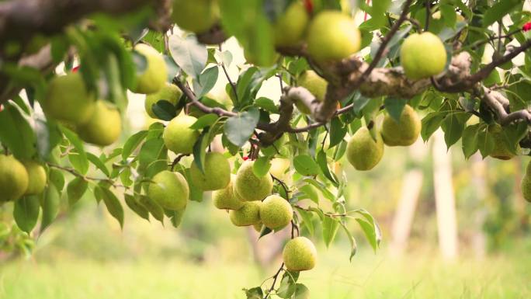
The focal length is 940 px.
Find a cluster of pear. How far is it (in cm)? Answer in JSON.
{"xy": [81, 110], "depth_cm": 133.3}
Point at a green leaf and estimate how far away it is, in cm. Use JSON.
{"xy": [50, 206], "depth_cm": 174.1}
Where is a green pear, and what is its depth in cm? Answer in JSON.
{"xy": [68, 99], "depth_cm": 131.7}
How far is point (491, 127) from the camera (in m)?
2.010
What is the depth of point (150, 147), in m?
1.915
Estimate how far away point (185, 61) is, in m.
1.764
